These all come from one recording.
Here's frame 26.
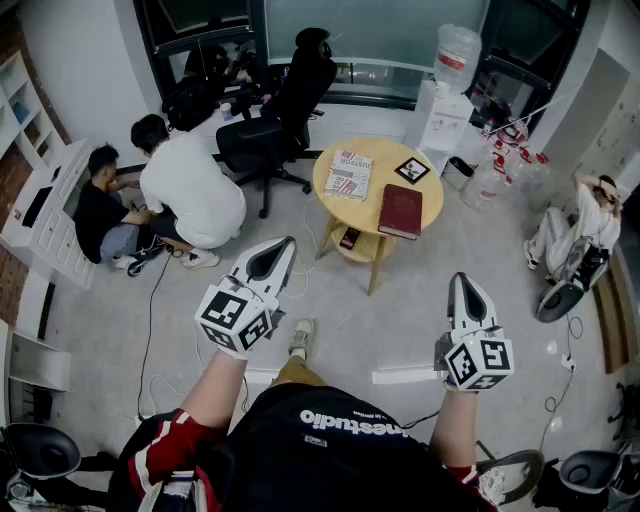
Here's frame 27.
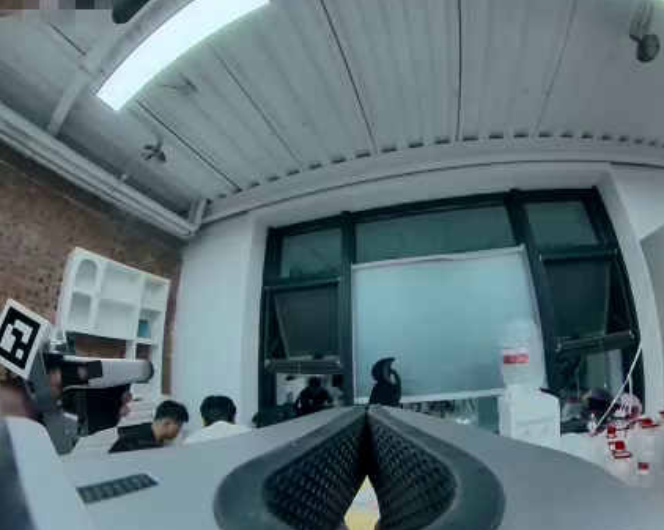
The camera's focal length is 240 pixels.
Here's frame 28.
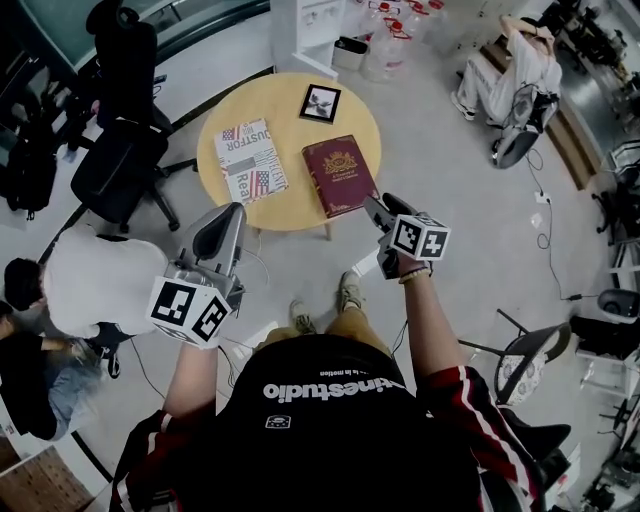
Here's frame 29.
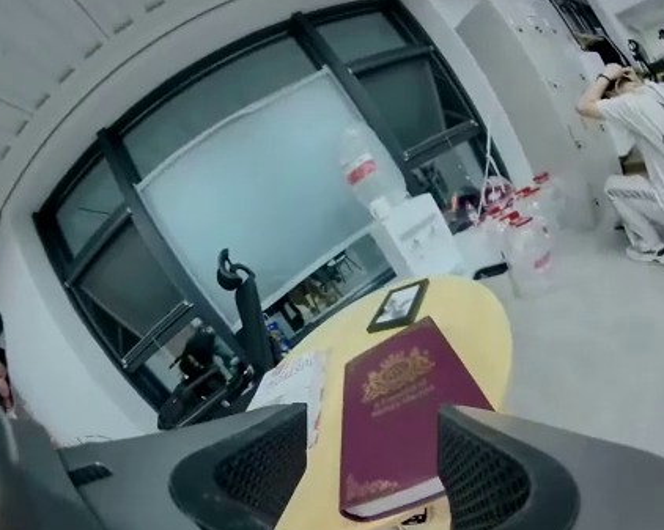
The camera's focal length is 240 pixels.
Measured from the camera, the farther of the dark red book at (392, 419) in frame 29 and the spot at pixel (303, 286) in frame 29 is the spot at pixel (303, 286) in frame 29.
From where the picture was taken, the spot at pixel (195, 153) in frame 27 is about 2.06 metres away.
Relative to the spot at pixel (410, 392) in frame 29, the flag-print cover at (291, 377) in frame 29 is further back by 0.23 metres.
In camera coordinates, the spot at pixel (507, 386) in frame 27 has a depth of 1.05 metres.
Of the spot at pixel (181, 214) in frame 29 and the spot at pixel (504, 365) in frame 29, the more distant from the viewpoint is the spot at pixel (181, 214) in frame 29.
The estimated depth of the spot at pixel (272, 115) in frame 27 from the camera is 1.73 metres.
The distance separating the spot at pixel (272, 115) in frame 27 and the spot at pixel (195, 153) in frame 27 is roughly 0.87 metres.
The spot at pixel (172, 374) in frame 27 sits 2.33 metres from the camera.
